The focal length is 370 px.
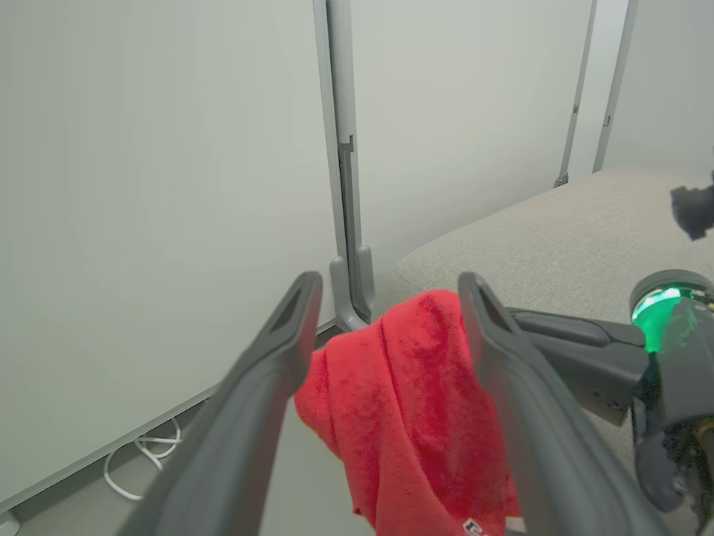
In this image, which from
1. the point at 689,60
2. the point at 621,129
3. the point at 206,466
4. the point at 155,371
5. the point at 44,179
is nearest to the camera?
the point at 206,466

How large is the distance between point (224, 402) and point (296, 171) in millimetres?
658

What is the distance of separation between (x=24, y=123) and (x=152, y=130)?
0.14 m

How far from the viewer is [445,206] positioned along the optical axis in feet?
3.27

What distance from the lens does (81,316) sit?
560 millimetres

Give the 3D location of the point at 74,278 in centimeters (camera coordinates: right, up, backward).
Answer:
(-38.6, -1.4, -53.6)

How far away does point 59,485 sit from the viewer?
0.67 m

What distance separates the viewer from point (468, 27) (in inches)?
31.76

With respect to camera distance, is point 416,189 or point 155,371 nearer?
point 155,371

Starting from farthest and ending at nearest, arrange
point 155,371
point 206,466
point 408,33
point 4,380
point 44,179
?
point 408,33, point 155,371, point 4,380, point 44,179, point 206,466

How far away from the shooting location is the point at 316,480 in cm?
63.3

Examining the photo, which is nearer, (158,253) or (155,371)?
(158,253)

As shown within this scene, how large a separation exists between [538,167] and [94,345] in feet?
4.38

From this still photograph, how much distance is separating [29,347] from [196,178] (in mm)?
321

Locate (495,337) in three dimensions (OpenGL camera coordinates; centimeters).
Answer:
(3.0, -1.5, -7.6)

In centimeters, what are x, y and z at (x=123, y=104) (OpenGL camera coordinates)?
(-30.5, 21.5, -49.9)

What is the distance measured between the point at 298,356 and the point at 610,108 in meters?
1.46

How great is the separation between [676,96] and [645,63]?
0.464ft

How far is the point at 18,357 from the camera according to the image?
530 millimetres

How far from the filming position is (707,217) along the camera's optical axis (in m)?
0.09

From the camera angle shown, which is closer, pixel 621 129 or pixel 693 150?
pixel 693 150

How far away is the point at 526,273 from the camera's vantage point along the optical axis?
1.566ft

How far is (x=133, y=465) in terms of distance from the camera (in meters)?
0.69
